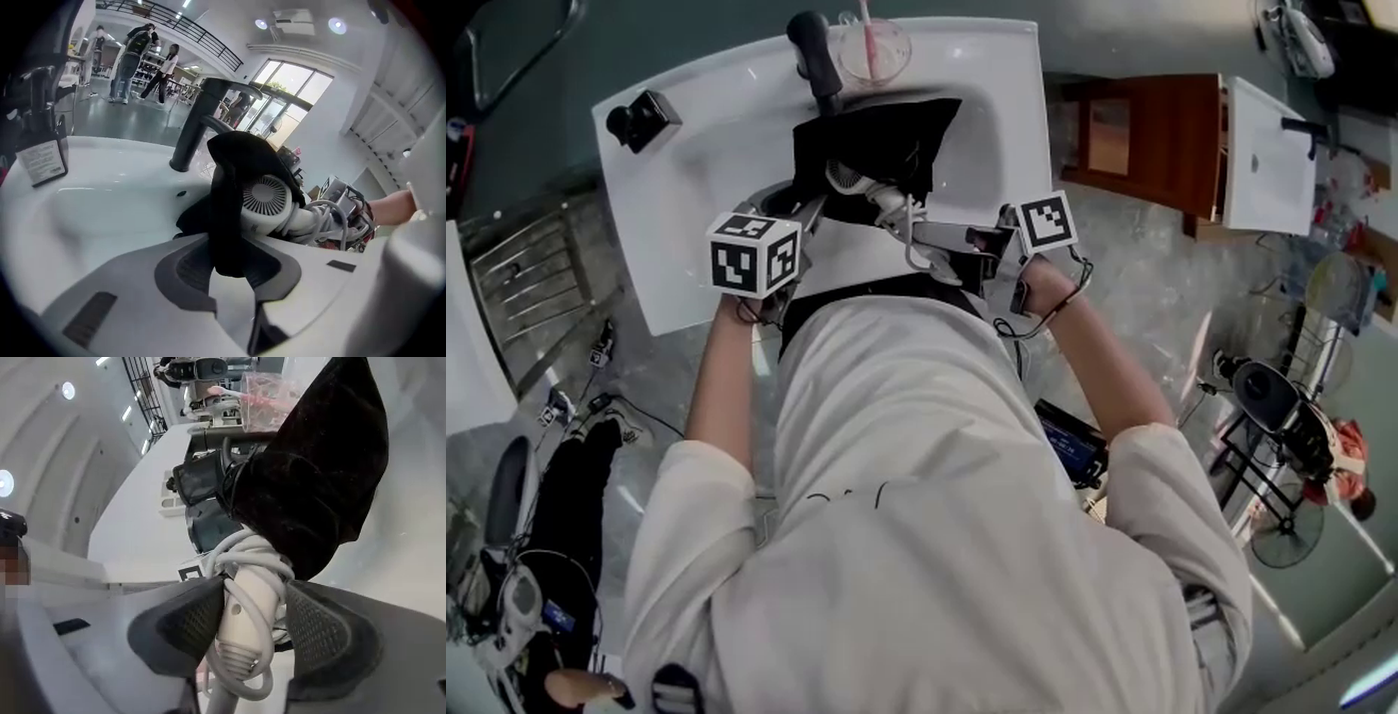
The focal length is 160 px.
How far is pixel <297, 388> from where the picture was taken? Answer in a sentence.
Along the camera's viewing axis, pixel <297, 388> is 13.4 cm out.
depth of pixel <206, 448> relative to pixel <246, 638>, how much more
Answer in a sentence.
The camera's distance to pixel <206, 448> is greater than its distance to pixel <246, 638> by 16.7 cm.
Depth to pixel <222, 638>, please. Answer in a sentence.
Pixel <222, 638> appears at a camera distance of 9.5 cm.
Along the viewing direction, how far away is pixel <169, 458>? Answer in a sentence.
The estimated depth of pixel <169, 458> from the camera is 363.3 cm.
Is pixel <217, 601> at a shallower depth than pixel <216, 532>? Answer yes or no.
yes
